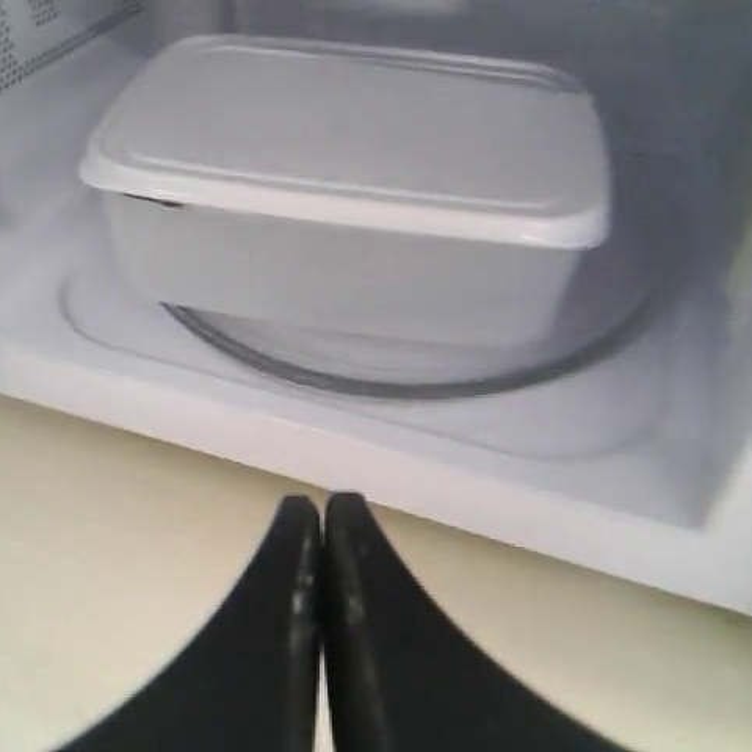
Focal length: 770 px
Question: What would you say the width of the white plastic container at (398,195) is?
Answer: About 18.1 cm.

